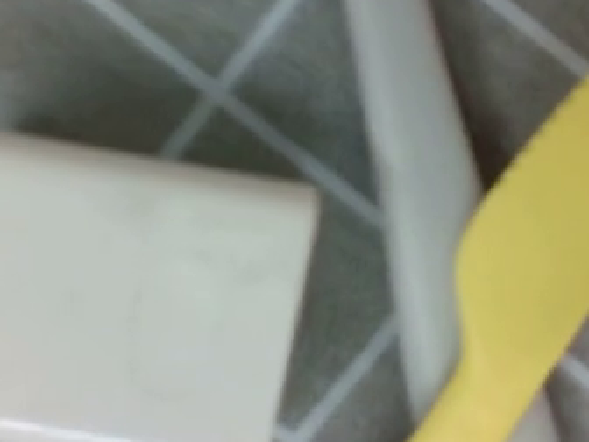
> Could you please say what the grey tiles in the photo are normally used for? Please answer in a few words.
Covering floors or other surfaces
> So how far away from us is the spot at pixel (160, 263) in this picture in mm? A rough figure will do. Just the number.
159
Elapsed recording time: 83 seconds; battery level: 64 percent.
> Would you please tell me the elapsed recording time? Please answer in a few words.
83 seconds
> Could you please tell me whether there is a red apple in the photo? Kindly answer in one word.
No
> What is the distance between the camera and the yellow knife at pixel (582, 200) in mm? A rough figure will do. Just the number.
187
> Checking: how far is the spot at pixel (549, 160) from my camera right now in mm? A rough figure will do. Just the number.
185
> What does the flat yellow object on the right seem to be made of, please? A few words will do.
Yellow plastic
